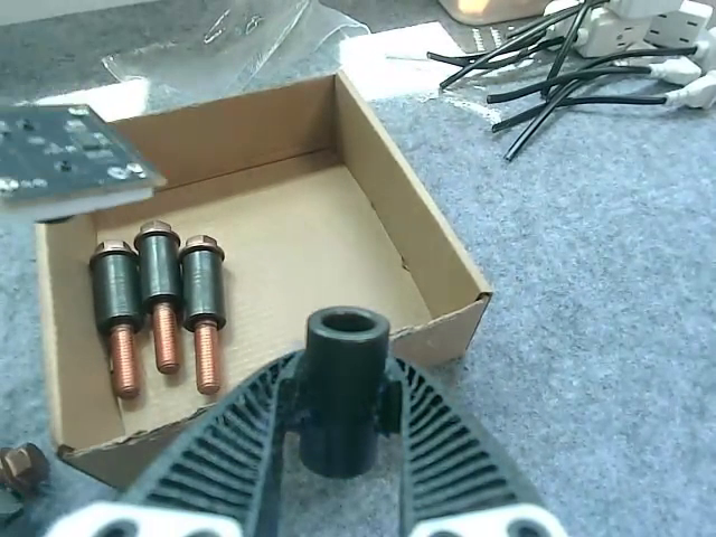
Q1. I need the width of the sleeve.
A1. About 0.8 inches

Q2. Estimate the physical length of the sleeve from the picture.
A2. About 1.6 inches

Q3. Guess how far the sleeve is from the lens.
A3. About 4.4 inches

